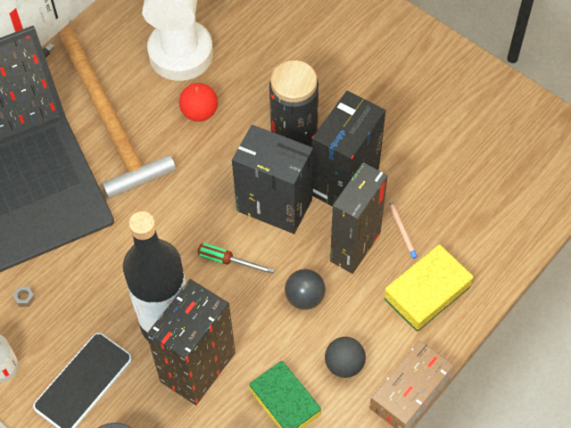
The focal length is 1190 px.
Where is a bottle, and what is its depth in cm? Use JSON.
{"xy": [151, 271], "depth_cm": 150.2}
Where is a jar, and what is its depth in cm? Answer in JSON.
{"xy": [294, 101], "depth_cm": 171.5}
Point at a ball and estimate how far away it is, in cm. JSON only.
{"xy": [344, 357], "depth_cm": 161.6}
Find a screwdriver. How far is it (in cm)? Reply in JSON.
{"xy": [227, 257], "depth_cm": 173.0}
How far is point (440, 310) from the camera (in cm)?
169.6
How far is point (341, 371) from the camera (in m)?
1.622
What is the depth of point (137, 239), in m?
1.451
